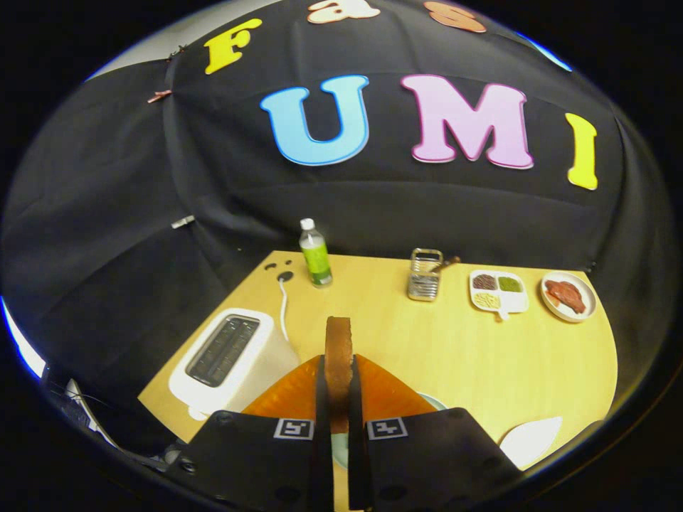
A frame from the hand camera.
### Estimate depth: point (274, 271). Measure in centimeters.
~73.9cm

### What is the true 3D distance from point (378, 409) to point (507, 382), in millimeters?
~390mm

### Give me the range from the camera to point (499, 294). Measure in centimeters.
~45.9cm

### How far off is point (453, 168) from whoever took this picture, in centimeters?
~52.0cm

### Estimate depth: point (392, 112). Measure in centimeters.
~47.9cm

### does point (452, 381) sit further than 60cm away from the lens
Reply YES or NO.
NO

